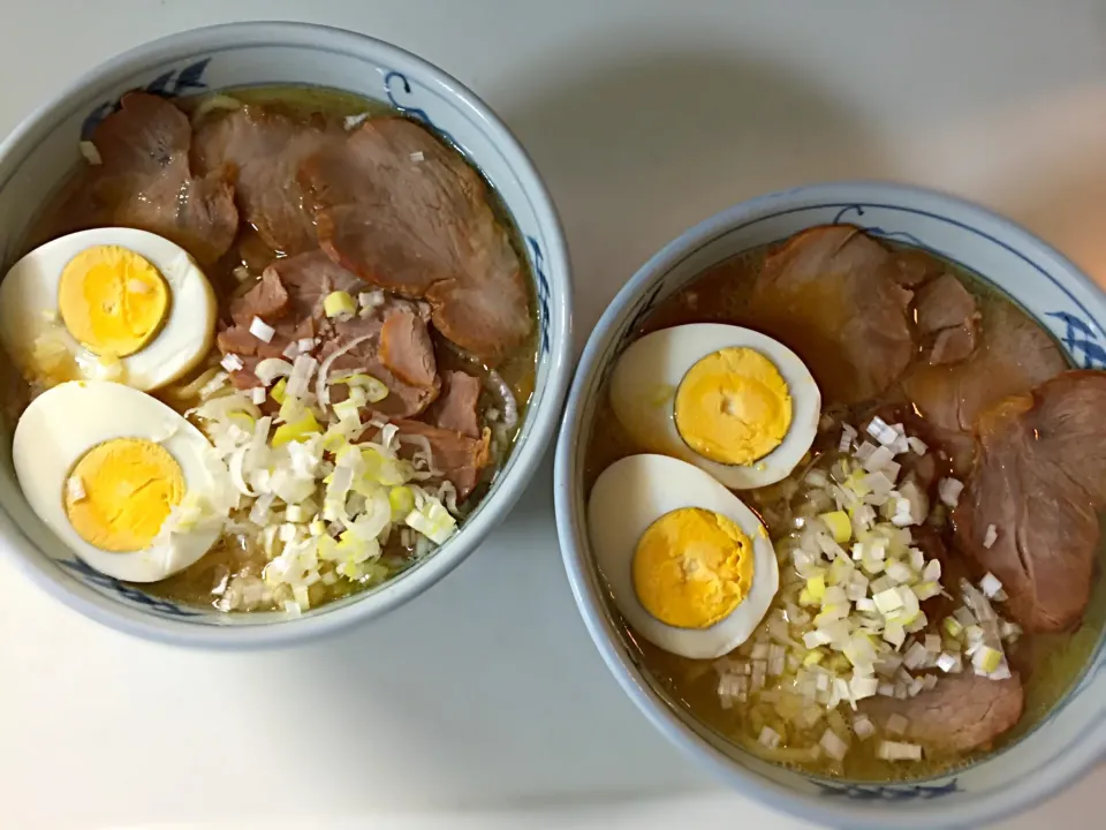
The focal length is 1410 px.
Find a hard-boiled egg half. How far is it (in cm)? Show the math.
Pixel: (120, 480)
Opposite edges: (25, 410), (210, 546)
Apparent size = √((210 − 25)² + (546 − 410)²) = 230 px
True size ≈ 5.8 cm
Depth = focal length × true size / apparent size = 1410 × 5.8 / 230 = 35.6 cm
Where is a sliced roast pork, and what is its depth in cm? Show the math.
Pixel: (422, 231)
Opposite edges: (336, 145), (523, 341)
Apparent size = √((523 − 336)² + (341 − 145)²) = 271 px
True size ≈ 7.2 cm
Depth = focal length × true size / apparent size = 1410 × 7.2 / 271 = 37.5 cm
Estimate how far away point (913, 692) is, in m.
0.36
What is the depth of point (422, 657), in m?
0.37
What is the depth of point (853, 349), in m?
0.37
